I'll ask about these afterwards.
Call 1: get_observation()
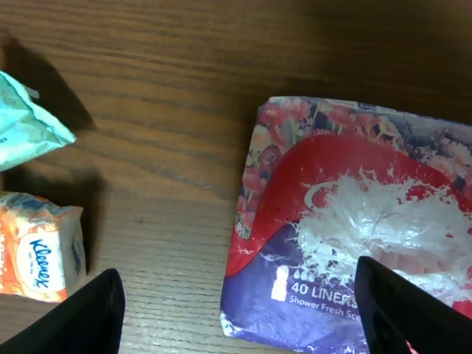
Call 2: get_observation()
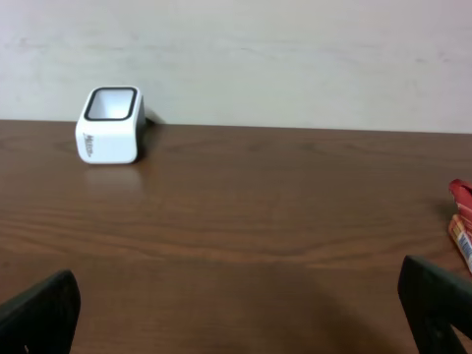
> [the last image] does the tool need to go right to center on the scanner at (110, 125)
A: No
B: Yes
A
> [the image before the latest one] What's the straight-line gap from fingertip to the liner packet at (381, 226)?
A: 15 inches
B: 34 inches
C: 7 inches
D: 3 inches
D
